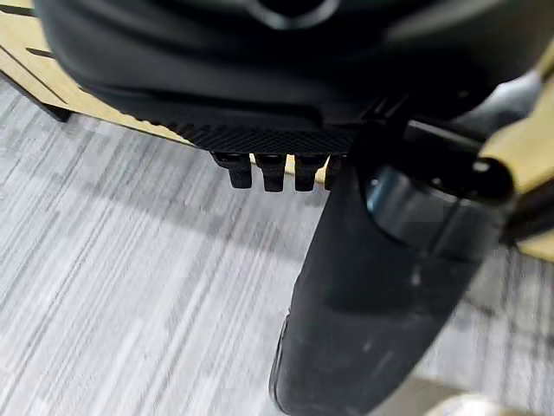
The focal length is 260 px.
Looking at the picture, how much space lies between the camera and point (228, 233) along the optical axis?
682 mm

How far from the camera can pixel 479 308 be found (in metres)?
0.563

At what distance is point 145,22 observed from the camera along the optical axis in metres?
0.041

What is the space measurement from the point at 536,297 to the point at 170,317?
0.812m

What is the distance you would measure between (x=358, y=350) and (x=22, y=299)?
975 millimetres

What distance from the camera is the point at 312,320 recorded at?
0.235 ft

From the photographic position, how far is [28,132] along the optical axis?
2.983 feet

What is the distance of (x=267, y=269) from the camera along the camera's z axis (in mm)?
638

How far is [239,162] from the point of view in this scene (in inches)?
5.62

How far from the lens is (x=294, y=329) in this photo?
82 millimetres

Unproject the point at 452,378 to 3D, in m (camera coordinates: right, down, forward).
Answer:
(0.320, 0.317, 0.523)

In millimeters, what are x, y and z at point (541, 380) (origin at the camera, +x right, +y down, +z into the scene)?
(490, 317, 506)

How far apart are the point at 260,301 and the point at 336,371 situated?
56.5 cm

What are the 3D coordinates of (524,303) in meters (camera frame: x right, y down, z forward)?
(0.495, 0.181, 0.558)

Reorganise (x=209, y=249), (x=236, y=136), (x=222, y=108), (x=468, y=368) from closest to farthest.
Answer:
(x=222, y=108)
(x=236, y=136)
(x=468, y=368)
(x=209, y=249)

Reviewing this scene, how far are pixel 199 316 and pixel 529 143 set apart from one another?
679 millimetres

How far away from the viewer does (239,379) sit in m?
0.564

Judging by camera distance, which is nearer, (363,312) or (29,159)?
(363,312)

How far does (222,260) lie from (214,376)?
0.253 metres

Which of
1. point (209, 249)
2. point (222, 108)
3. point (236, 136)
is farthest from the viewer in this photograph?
point (209, 249)

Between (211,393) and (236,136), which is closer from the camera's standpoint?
(236,136)

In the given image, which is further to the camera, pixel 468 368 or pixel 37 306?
pixel 37 306

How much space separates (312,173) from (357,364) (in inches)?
4.29
